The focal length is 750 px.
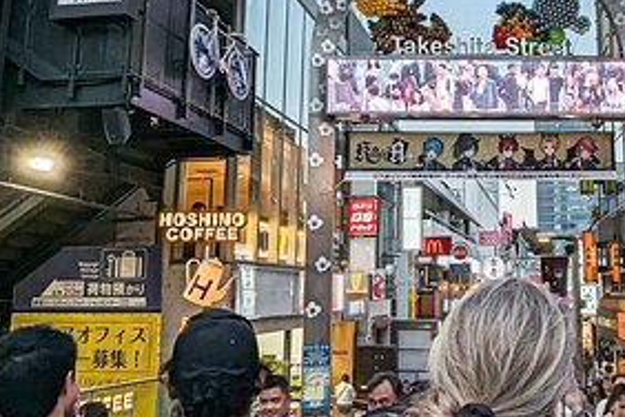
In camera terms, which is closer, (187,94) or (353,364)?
(187,94)

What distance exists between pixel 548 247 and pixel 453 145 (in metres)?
41.5

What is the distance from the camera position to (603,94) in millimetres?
10254

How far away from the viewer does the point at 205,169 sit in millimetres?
17062

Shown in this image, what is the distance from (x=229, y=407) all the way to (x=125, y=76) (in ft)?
27.0

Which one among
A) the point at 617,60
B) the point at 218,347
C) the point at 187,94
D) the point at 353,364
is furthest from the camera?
the point at 353,364

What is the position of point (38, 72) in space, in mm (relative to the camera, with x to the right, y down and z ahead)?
(-3711, -1942, 11035)

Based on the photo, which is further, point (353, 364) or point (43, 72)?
point (353, 364)

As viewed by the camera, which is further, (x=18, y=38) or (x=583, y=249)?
(x=583, y=249)

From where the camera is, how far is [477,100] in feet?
34.5

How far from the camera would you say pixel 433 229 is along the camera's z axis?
170ft

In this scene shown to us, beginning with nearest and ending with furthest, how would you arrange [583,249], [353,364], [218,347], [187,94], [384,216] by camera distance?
[218,347] < [187,94] < [353,364] < [583,249] < [384,216]

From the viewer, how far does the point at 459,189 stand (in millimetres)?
65016

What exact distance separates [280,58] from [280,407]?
16.1 metres

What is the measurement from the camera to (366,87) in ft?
35.2

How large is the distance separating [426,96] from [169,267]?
7.55m

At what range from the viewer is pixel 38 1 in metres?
11.3

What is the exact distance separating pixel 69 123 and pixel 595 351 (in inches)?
809

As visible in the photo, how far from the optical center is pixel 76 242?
1541 centimetres

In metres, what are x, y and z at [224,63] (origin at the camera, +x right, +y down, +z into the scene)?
(-1.51, -2.65, 13.73)

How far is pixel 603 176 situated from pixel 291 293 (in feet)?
39.6

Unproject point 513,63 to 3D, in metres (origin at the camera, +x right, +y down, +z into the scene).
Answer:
(2.93, -2.12, 10.47)

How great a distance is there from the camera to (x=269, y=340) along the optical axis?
1998 centimetres
